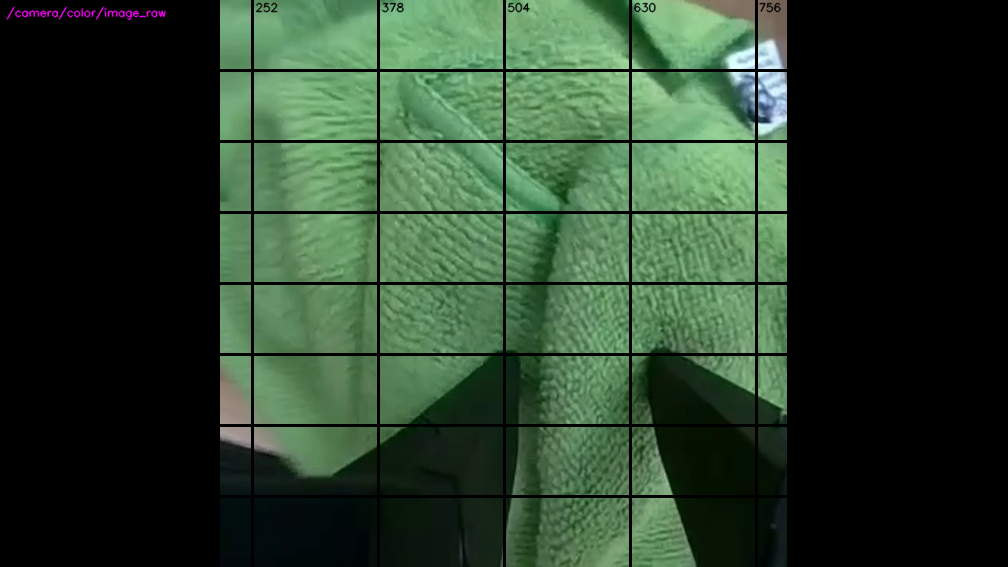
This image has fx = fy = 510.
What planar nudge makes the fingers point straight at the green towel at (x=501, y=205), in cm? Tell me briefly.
Slide 1.8 centimetres left and 3.6 centimetres up.
